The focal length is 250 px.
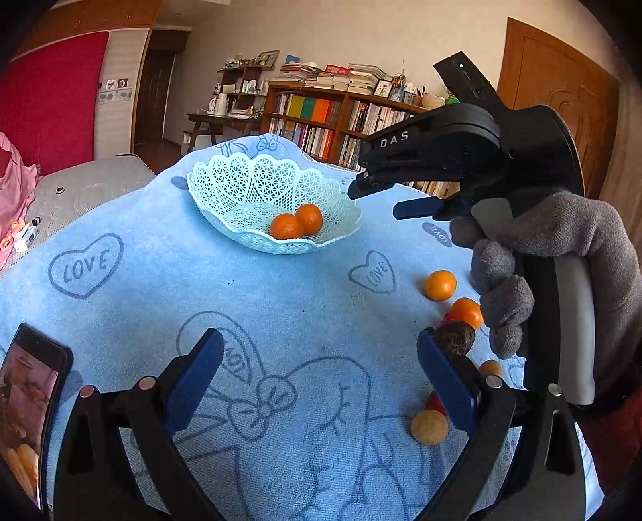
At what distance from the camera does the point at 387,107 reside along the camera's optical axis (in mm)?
1265

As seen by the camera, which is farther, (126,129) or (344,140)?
(126,129)

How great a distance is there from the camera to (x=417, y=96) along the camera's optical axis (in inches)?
43.95

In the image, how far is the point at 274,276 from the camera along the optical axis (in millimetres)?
243

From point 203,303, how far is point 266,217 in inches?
6.30

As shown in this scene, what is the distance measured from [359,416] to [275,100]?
225.1cm

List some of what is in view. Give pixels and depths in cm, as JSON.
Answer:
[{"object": "dark brown wrinkled fruit", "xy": [456, 339], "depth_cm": 19.0}]

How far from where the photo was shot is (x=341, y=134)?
1511 millimetres

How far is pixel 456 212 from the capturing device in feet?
0.599

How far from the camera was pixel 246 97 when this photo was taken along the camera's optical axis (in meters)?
2.076

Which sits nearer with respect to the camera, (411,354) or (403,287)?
(411,354)

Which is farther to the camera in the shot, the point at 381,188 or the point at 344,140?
the point at 344,140

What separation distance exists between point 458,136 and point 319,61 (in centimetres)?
211.9

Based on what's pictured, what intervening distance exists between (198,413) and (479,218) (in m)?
0.201

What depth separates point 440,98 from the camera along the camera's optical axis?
40.80 inches

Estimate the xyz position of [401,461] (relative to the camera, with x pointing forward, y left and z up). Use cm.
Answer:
(11.5, -5.4, -12.9)

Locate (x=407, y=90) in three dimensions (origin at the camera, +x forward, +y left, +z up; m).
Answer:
(1.141, -0.529, 1.030)

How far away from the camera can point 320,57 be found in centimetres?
149.2
